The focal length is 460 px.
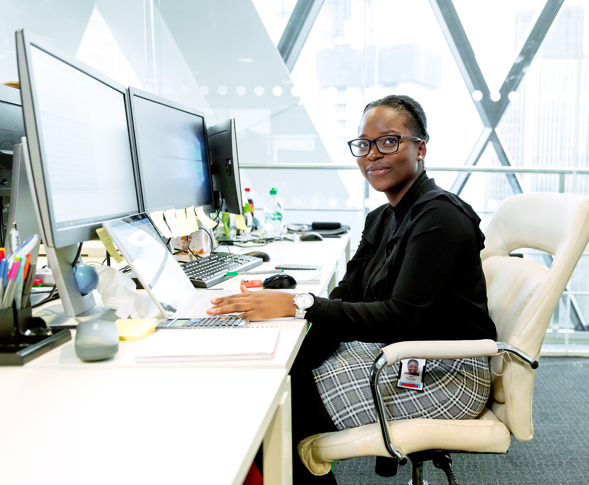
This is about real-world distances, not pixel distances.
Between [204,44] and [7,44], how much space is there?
1276mm

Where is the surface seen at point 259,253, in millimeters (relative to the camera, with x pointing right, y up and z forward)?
(-134, -41, 1742)

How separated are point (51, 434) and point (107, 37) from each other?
12.1ft

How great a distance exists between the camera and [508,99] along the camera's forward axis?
3082mm

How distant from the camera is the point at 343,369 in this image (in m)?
1.06

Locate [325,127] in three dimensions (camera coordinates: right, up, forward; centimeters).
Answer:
(22, 83, 330)

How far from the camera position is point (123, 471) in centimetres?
45

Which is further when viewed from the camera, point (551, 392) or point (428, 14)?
point (428, 14)

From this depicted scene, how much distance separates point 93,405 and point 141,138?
89 centimetres

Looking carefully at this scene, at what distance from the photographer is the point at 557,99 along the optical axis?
2.96m

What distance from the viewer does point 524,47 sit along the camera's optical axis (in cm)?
303

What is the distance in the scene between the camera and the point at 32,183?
0.82 m

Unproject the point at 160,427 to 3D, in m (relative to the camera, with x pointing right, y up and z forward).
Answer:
(-0.16, -0.22, 0.54)

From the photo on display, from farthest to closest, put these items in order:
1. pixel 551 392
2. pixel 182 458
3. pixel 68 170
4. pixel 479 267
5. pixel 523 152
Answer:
pixel 523 152
pixel 551 392
pixel 479 267
pixel 68 170
pixel 182 458

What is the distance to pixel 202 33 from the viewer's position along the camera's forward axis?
3389 millimetres

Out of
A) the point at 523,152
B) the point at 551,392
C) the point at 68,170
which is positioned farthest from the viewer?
the point at 523,152

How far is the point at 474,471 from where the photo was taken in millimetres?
1677

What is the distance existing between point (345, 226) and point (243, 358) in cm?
214

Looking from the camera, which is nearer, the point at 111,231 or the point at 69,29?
the point at 111,231

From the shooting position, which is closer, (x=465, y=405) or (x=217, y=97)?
(x=465, y=405)

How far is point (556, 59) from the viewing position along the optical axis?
2.95m

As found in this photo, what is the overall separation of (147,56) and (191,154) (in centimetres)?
215

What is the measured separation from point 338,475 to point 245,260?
0.85 meters
